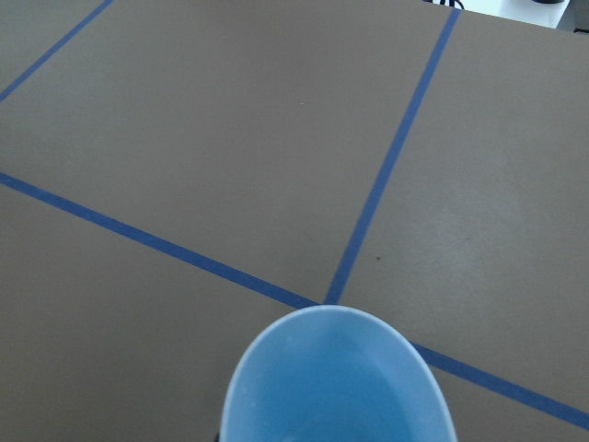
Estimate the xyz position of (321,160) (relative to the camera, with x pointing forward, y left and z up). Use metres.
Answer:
(0.375, -0.024, 0.052)

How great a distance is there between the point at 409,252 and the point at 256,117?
188 millimetres

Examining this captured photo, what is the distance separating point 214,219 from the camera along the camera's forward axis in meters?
0.35

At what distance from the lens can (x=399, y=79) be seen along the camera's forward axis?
16.70 inches

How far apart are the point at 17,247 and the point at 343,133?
0.29 metres

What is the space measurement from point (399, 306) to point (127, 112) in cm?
30.3

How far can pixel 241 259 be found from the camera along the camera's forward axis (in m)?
0.33

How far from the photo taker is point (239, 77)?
426 mm

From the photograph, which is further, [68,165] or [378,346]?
[68,165]

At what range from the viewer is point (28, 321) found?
30.5cm

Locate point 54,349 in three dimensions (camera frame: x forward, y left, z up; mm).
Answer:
(296, 168, -91)

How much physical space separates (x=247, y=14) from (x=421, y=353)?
15.59 inches

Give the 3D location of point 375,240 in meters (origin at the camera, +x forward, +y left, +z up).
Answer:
(0.336, -0.064, -0.017)

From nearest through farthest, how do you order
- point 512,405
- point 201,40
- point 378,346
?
point 378,346 → point 512,405 → point 201,40

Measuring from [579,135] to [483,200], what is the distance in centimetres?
12.4

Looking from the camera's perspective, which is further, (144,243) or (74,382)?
(144,243)

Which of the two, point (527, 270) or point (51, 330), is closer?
point (51, 330)

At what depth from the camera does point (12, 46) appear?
45.2 centimetres

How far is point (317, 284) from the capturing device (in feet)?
1.04

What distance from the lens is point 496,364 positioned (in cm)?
29.0

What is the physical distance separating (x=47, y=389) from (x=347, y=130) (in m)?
0.31

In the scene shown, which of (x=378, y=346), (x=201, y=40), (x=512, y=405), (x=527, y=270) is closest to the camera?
(x=378, y=346)

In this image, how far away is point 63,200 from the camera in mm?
356
